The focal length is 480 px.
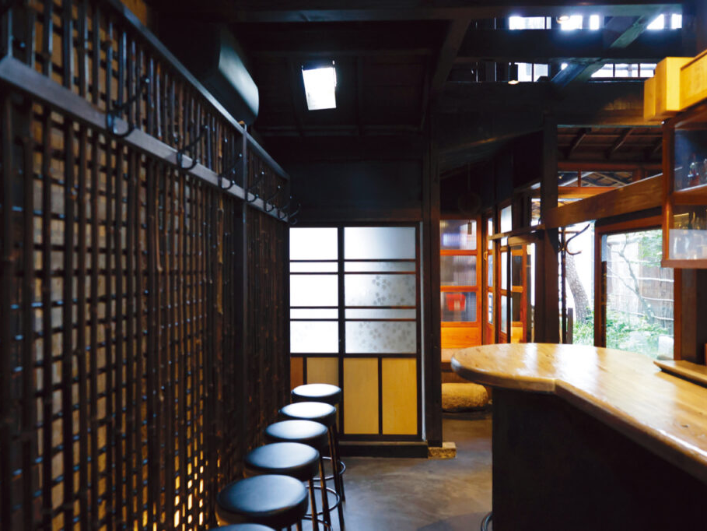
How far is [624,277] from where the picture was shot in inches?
170

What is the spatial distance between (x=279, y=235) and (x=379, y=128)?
1589mm

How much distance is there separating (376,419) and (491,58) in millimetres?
3856

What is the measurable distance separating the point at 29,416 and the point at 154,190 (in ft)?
3.29

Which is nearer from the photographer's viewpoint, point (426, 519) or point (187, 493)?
point (187, 493)

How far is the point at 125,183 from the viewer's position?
2119 millimetres

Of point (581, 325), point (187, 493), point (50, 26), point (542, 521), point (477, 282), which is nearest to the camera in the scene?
point (50, 26)

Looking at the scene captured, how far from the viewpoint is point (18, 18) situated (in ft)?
4.64

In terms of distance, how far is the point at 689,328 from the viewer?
2.64 m

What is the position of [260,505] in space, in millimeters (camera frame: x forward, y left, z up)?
(1959, 382, -984)

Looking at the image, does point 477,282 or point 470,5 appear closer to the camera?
point 470,5

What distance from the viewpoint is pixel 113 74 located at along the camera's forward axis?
2.00 m

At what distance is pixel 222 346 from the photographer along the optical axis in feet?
9.59

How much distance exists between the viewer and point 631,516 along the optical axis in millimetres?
2412

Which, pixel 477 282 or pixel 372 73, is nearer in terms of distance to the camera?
pixel 372 73

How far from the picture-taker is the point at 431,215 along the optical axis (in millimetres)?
5262

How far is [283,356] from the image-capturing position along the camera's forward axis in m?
5.14

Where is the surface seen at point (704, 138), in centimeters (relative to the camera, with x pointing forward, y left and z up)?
(242, -182, 66)

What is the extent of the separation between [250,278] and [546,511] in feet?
8.06

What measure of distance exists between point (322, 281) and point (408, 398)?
1.63m

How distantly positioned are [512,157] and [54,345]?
576cm

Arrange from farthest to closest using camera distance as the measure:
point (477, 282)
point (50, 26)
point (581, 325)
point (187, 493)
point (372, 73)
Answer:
point (477, 282) → point (581, 325) → point (372, 73) → point (187, 493) → point (50, 26)

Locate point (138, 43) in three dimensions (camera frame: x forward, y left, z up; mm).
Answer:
(1848, 824, 851)
